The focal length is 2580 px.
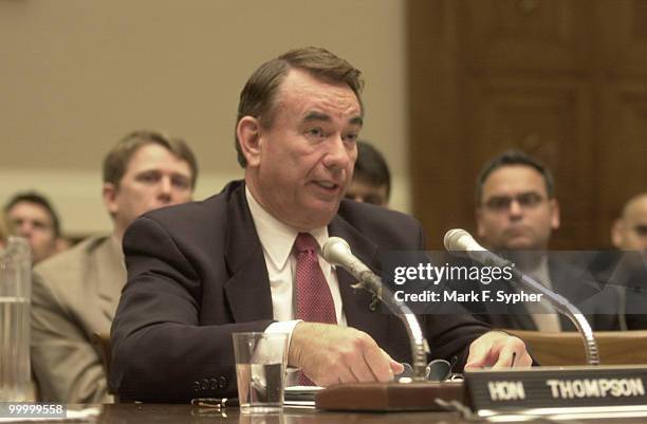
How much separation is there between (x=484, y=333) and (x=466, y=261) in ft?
2.42

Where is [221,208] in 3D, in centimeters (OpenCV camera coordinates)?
(-22, -1, 563)

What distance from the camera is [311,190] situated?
557 cm

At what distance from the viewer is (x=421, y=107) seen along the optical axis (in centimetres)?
1197

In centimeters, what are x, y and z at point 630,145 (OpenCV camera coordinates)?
(143, -31, 1206)

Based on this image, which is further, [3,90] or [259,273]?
[3,90]

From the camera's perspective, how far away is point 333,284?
18.1 feet

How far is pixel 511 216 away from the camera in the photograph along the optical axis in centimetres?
870

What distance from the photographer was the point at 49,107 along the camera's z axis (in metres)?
11.6

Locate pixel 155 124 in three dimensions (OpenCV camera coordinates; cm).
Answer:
(-75, -39, 1153)

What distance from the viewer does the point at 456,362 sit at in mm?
5397

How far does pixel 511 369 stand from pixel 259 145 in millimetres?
2307

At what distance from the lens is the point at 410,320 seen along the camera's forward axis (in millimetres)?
4178

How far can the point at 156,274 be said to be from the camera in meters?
5.23

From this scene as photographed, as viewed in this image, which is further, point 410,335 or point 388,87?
point 388,87

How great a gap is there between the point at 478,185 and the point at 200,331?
15.6 feet

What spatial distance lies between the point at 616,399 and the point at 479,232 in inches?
212

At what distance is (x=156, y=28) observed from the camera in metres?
11.7

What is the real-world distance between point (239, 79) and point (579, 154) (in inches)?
66.8

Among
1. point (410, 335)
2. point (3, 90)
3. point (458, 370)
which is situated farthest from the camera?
point (3, 90)

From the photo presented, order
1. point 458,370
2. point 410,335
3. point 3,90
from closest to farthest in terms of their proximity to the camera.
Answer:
point 410,335
point 458,370
point 3,90

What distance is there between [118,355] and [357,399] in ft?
3.76
